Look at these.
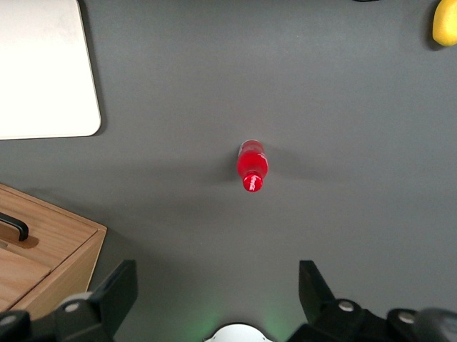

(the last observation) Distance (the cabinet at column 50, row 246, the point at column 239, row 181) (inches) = 15.2
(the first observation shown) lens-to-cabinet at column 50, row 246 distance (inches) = 20.4
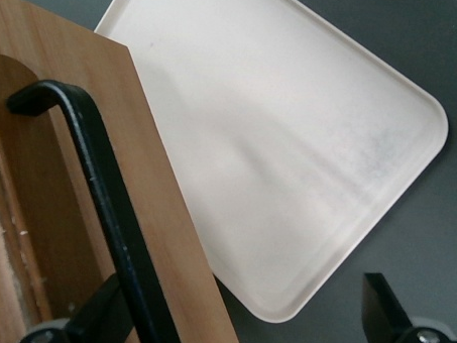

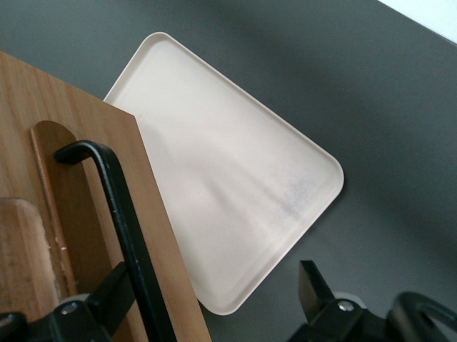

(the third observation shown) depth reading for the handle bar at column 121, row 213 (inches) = 5.4
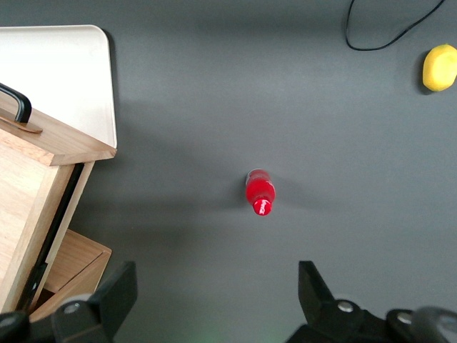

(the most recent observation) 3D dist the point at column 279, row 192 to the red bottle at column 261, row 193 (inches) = 6.7
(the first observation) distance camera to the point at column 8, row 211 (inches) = 21.7
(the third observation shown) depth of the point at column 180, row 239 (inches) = 16.3
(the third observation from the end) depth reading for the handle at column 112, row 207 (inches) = 5.5
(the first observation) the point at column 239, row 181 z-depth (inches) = 23.0
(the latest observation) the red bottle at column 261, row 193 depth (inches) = 17.2
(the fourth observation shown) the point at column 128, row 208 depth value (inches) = 24.5
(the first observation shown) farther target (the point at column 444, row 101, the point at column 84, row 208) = point at column 84, row 208
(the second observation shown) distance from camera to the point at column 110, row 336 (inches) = 5.1
